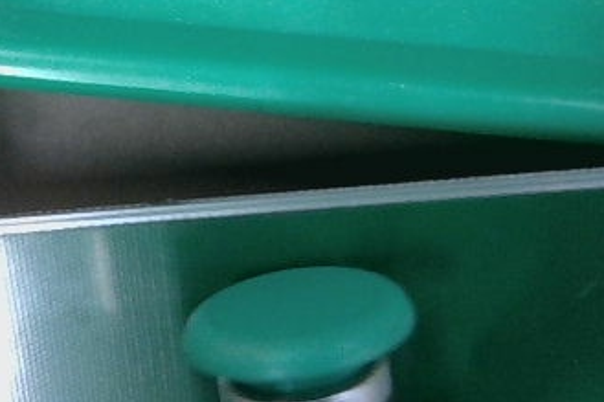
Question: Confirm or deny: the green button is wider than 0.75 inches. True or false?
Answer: True.

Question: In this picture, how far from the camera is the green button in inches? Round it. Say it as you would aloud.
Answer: Six inches.

